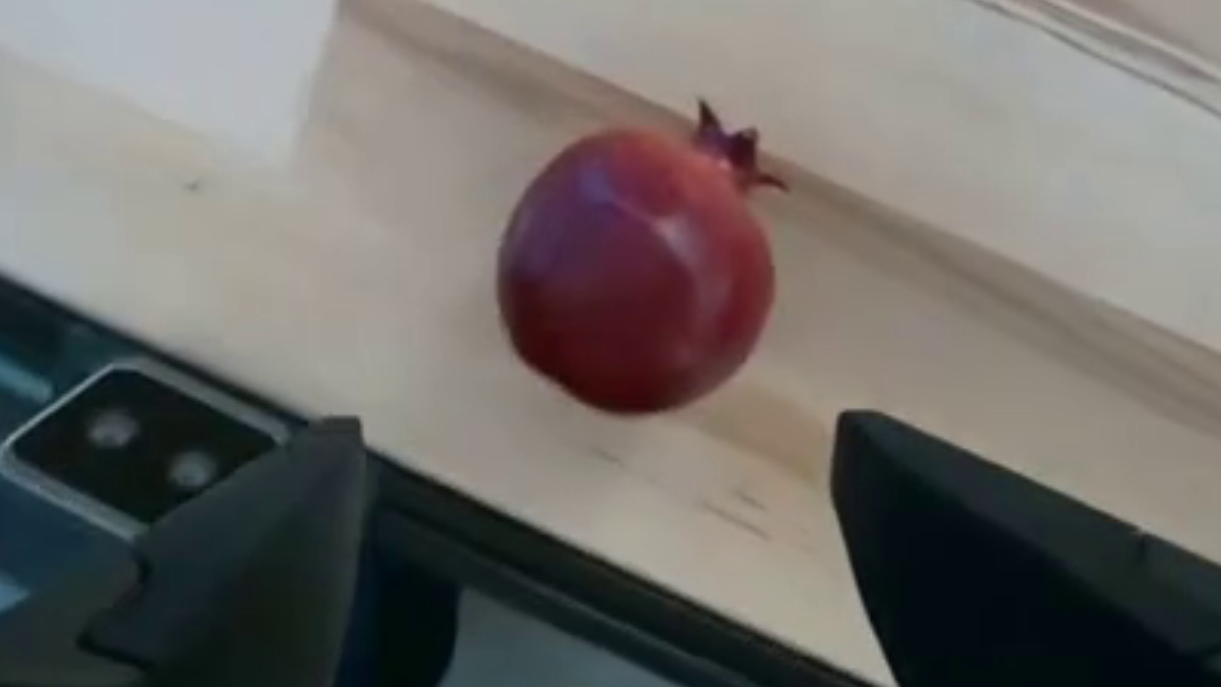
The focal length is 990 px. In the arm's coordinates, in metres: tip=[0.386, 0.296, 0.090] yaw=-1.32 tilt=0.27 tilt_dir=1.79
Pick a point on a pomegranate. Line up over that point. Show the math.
Pomegranate: pixel (639, 276)
Where the gripper would land: (677, 292)
Gap right in the picture ≈ -0.006 m
Gap up in the picture ≈ 0.002 m
Picture right, in the arm's axes = (cos(yaw), sin(yaw)) = (cos(-1.32), sin(-1.32)) = (0.248, -0.969)
Picture up, in the arm's axes = (-sin(yaw), cos(yaw)) = (0.969, 0.248)
Move = gap right × picture right + gap up × picture up = -0.006 × (0.248, -0.969) + 0.002 × (0.969, 0.248) = (0.000, 0.006) m
Target = tip + move = (0.386, 0.296) + (0.000, 0.006) = (0.386, 0.302) m
Distance to move = √(0.000² + 0.006²) = 0.006 m
Lined up before the move (within 0.02 m)? 0.006 < 0.02, so yes
